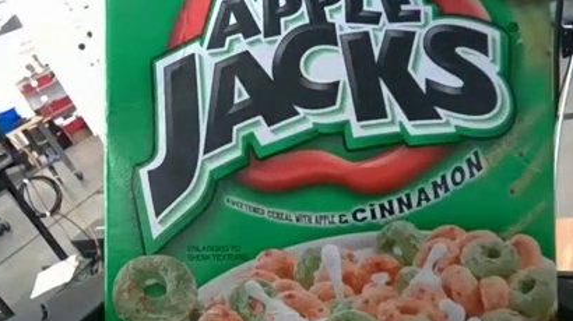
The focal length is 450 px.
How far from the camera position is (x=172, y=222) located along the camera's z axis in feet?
0.246

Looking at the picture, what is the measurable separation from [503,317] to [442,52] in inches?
1.74

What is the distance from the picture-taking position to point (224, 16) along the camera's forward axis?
0.260 feet

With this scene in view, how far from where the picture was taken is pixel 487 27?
76 mm

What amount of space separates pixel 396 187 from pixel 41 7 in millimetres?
5961

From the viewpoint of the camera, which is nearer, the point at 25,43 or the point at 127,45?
the point at 127,45

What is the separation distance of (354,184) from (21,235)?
4.904 meters

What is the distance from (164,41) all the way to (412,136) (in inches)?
1.78

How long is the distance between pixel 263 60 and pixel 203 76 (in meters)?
0.011

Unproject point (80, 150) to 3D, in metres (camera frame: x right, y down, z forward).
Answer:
(-2.560, -0.126, 5.580)

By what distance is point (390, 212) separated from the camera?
7.4 centimetres

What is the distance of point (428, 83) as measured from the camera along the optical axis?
7.6cm

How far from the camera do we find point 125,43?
79 millimetres

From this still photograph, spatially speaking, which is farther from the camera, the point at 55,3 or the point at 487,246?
the point at 55,3

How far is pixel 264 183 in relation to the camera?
7.5cm

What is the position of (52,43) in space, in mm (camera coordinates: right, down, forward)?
(-2654, -1317, 5145)

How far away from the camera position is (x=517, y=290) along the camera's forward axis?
72 mm

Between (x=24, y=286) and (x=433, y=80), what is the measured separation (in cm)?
367.5

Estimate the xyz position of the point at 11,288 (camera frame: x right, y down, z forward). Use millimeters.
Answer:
(-1995, 929, 3180)

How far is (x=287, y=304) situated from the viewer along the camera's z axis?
2.88 inches
